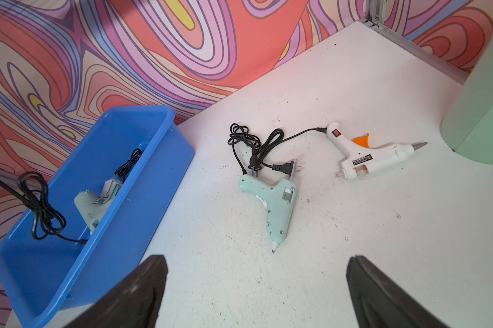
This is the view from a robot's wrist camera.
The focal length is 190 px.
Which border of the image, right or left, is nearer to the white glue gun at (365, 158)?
Right.

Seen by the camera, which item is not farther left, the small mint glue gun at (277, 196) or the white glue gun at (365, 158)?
The white glue gun.

